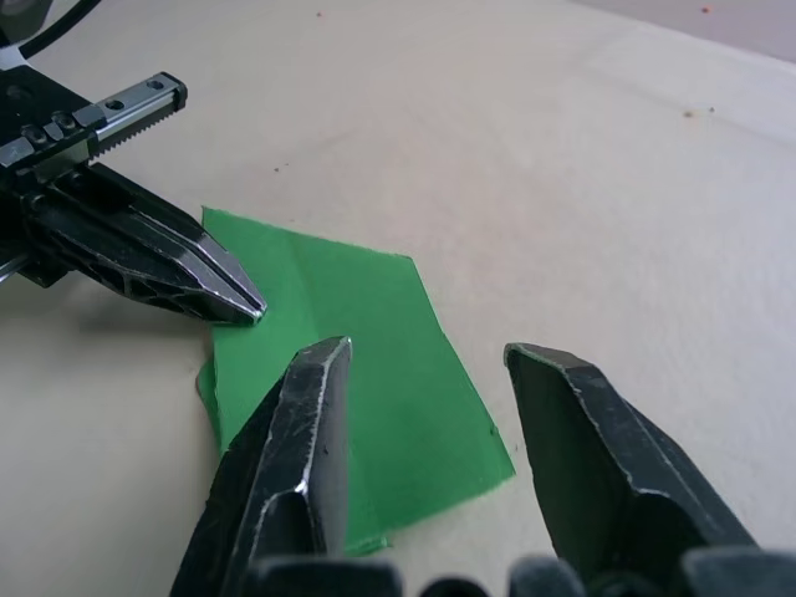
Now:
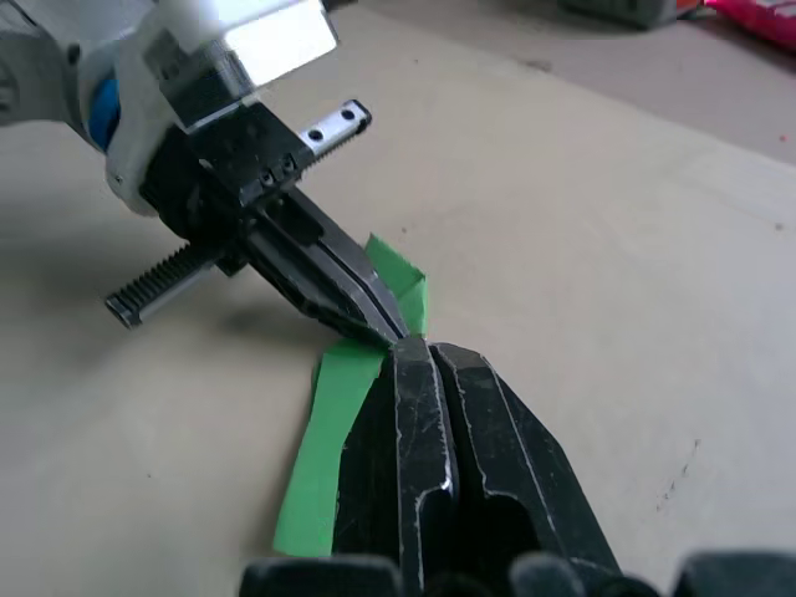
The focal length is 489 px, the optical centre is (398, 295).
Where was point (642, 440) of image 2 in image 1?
[508, 405]
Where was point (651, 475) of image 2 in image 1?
[512, 442]
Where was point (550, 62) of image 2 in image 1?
out of view
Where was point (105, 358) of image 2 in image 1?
out of view
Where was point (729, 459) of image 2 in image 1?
hidden
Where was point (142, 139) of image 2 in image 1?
out of view
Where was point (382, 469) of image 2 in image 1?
on the gripper
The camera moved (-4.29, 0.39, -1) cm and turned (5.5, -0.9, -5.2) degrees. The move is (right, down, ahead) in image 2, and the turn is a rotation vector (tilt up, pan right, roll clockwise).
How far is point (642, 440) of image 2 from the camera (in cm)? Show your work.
Same point in image 1: (508, 405)
Lens distortion: small
Without the rotation = (508, 405) rotated by (-5.5, 0.9, 5.2) degrees = (506, 466)
Disparity in x = 506 − 642 = -136 px
Pixels from centre = 506 − 398 = 108 px
Depth = (focal length × move right − pixels from centre × move ahead) / disparity = (489 × (-4.29) − 108 × (-1)) / (-136) = (-2097.81 − (-108)) / (-136) = -1989.81 / (-136) = 14.6 cm
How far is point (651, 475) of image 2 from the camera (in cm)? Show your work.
Same point in image 1: (512, 442)
Lens distortion: small
Without the rotation = (512, 442) rotated by (-5.5, 0.9, 5.2) degrees = (508, 506)
Disparity in x = 508 − 651 = -143 px
Pixels from centre = 508 − 398 = 110 px
Depth = (focal length × move right − pixels from centre × move ahead) / disparity = (489 × (-4.29) − 110 × (-1)) / (-143) = (-2097.81 − (-110)) / (-143) = -1987.81 / (-143) = 13.9 cm
